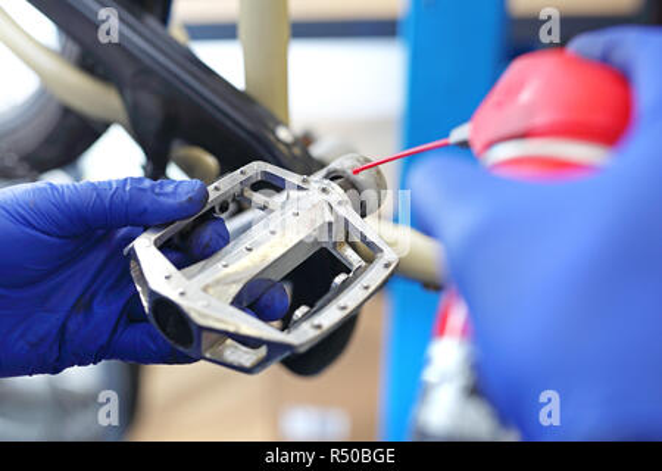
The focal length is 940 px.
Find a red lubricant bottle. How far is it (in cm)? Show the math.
Position in the image: (520, 146)
Edge pixels: (434, 437), (572, 55)
Size in the image = sqrt((572 - 434)^2 + (437 - 55)^2) = 406 px
Physical size ≈ 14.9 cm
Depth = focal length * physical size / size in the image = 940 * 14.9 / 406 = 34.5 cm
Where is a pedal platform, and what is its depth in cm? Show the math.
Position in the image: (253, 259)
Edge pixels: (147, 315), (371, 227)
Size in the image = sqrt((371 - 147)^2 + (315 - 227)^2) = 241 px
Physical size ≈ 10.0 cm
Depth = focal length * physical size / size in the image = 940 * 10.0 / 241 = 39.0 cm
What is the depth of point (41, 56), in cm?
52.3
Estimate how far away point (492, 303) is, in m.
0.316
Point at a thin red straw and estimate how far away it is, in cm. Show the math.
Position in the image: (403, 155)
Edge pixels: (352, 171), (449, 140)
Size in the image = sqrt((449 - 352)^2 + (171 - 140)^2) = 102 px
Physical size ≈ 4.6 cm
Depth = focal length * physical size / size in the image = 940 * 4.6 / 102 = 42.4 cm
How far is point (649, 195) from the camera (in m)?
0.308
